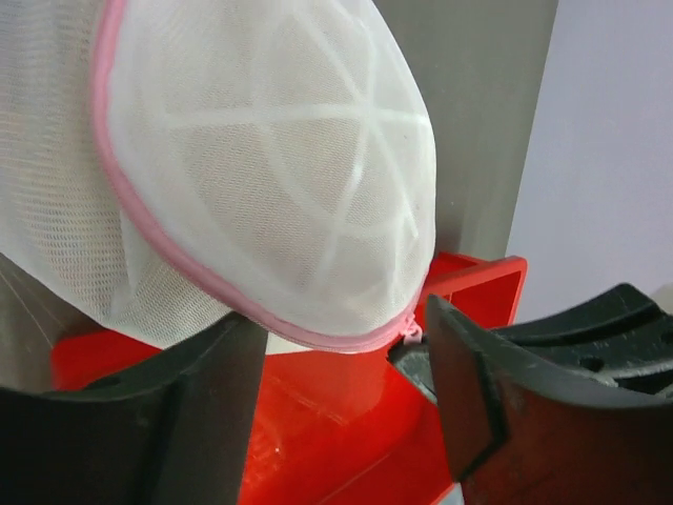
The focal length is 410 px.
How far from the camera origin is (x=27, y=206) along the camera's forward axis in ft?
0.39

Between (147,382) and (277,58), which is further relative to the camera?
(277,58)

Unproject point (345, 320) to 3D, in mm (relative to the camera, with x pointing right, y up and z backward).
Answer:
(1, -23, -142)

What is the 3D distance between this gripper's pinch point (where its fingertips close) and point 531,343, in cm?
9.6

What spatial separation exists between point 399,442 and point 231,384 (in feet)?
1.56

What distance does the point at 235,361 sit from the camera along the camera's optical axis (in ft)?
0.36

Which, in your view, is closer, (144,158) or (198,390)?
(198,390)

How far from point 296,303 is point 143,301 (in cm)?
5.0

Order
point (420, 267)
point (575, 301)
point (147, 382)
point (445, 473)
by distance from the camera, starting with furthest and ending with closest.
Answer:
point (575, 301) > point (445, 473) > point (420, 267) > point (147, 382)

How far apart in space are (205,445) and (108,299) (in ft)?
0.23

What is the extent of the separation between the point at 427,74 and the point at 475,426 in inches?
12.98

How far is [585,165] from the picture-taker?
55.8 centimetres

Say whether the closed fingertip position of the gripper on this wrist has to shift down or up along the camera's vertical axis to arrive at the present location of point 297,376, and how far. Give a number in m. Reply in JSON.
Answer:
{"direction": "down", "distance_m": 0.084}

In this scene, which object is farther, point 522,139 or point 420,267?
point 522,139

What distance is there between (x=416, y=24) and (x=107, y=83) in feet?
0.94

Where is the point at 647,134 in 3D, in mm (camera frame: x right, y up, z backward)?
(379, 148, -504)

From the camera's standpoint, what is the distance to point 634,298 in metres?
0.19

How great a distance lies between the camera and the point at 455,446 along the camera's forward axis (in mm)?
109

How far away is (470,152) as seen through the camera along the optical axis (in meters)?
0.44

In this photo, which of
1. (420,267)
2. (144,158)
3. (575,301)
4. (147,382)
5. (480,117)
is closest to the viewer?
(147,382)

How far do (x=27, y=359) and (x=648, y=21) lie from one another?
2.217 ft

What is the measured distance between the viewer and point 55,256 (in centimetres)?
12.4

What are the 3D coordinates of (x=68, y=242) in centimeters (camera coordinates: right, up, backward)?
(-8.3, 0.3, -12.3)

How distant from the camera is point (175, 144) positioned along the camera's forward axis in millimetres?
118

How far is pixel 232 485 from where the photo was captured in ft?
0.35

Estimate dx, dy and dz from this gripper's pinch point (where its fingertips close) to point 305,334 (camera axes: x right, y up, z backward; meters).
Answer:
(-0.013, -0.007, 0.016)

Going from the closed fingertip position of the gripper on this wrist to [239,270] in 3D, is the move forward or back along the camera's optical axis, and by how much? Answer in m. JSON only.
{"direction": "back", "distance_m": 0.026}
